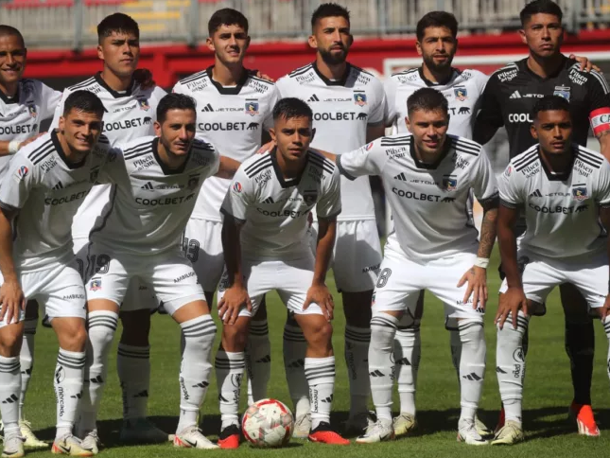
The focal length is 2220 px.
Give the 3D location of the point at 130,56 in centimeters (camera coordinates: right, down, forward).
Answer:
(-116, -115, 1476)

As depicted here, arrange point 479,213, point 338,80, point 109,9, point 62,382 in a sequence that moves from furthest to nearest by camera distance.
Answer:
point 109,9 → point 479,213 → point 338,80 → point 62,382

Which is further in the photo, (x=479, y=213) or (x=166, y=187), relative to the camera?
(x=479, y=213)

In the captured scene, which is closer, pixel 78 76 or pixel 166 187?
pixel 166 187

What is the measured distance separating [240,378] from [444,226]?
5.37 feet

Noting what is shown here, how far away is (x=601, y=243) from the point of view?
46.2 feet

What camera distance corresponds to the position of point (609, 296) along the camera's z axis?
13.7 metres

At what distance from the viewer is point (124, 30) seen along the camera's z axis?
14691mm

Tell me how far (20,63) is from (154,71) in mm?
36584

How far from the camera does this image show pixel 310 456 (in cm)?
1295

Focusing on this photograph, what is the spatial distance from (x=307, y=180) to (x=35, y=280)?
1.89 metres

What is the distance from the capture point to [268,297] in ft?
101

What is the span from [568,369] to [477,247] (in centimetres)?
532

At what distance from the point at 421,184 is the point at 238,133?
66.9 inches

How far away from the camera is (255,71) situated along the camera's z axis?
1582cm

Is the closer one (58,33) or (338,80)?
(338,80)

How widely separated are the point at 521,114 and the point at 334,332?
9.54 metres

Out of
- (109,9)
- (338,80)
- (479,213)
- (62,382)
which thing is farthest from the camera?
(109,9)

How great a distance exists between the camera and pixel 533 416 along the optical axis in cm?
1585

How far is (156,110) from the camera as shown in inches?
563

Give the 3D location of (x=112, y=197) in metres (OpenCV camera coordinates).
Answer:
(-1.23, -0.20, 14.14)

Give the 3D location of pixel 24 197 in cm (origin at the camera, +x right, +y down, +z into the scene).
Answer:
(-165, -19, 1304)

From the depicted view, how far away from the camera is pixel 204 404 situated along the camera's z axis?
17.1 m
